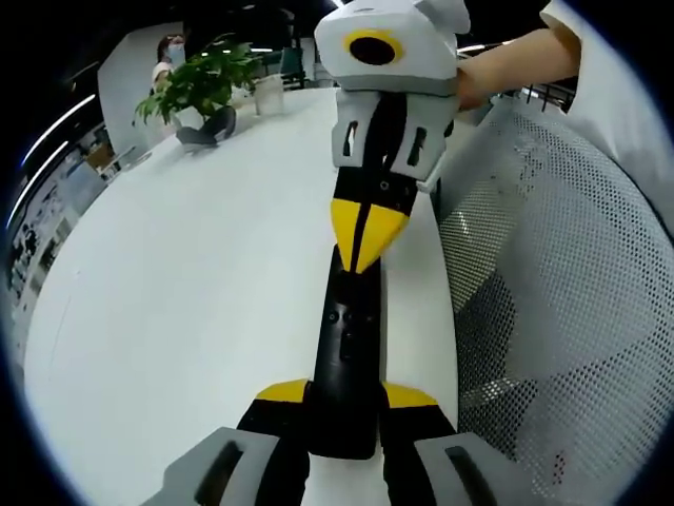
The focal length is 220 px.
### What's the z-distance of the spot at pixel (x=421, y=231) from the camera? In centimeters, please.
about 21.2cm

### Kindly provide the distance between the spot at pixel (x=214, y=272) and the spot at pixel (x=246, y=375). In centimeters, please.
about 10.4cm

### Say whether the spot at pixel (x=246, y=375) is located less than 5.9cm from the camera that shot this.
nope

